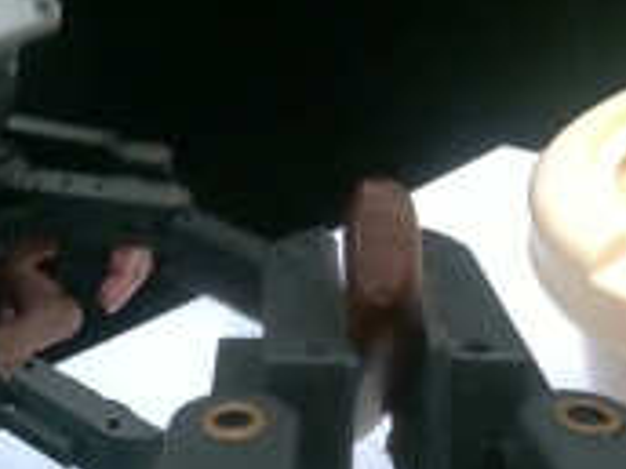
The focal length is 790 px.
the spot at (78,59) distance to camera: 112.7cm
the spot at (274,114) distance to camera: 132.1cm
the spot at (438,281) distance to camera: 9.2cm
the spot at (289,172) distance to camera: 136.7cm
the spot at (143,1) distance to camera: 115.5cm
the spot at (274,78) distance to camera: 130.2cm
